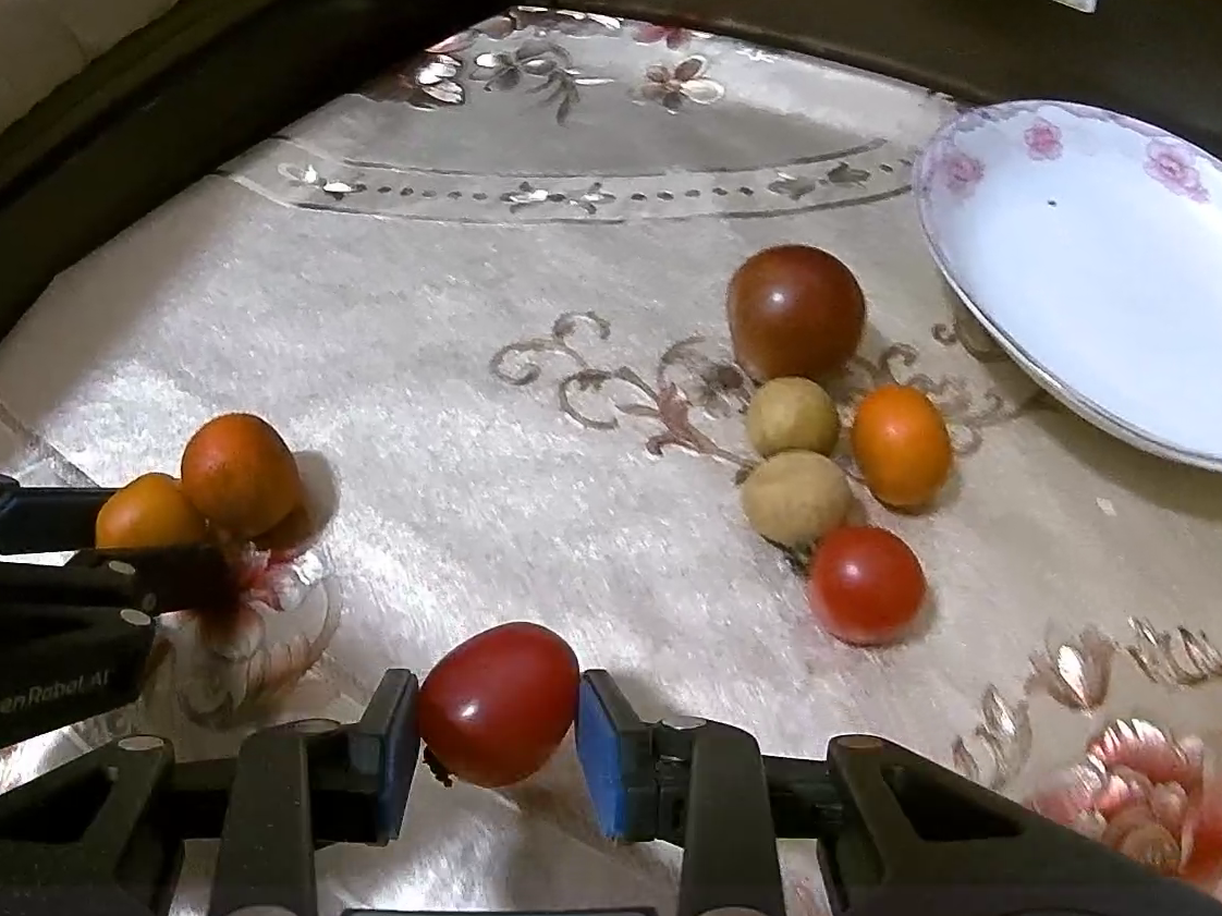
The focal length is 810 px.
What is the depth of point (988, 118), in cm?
24.4
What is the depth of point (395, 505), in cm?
23.3
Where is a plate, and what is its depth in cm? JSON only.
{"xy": [1126, 265], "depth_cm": 22.6}
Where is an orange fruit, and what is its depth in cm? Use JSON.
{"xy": [902, 447], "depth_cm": 18.9}
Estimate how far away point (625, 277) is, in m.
0.270
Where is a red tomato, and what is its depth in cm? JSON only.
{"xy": [497, 707], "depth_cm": 13.1}
